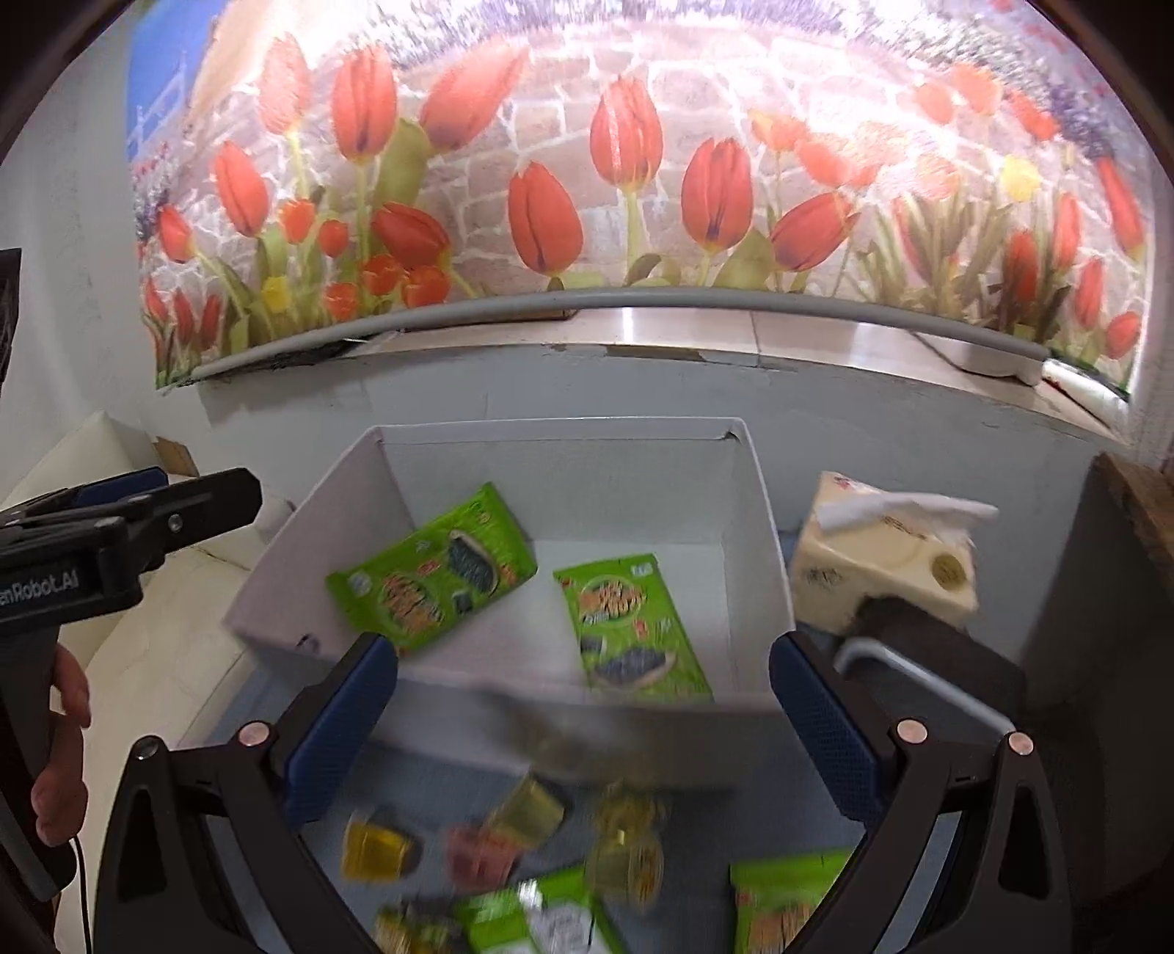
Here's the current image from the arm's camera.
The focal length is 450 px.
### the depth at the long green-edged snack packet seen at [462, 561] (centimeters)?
32.3

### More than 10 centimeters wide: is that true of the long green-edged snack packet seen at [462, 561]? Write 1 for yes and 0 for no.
0

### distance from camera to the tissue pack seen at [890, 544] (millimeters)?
237

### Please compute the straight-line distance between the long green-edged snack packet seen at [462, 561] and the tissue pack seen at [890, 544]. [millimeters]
296

